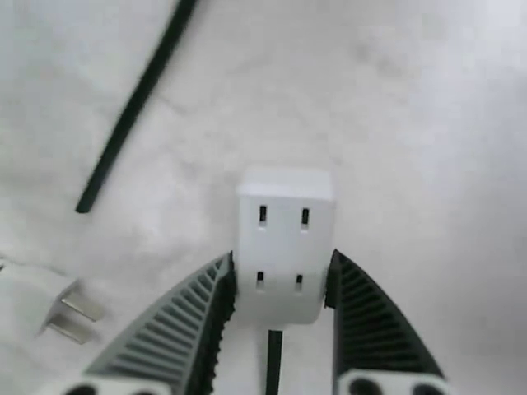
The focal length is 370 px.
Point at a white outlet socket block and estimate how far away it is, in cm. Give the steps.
Pixel: (282, 254)
Edges: (280, 326), (287, 168)
Size in pixels = √((287 − 280)² + (326 − 168)²) = 158 px
Physical size ≈ 5.1 cm
Depth = focal length × physical size / size in pixels = 370 × 5.1 / 158 = 11.9 cm
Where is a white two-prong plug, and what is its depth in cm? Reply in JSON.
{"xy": [37, 295], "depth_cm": 14.5}
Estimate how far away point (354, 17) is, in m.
0.108
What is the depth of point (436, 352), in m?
0.148
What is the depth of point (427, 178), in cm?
12.4
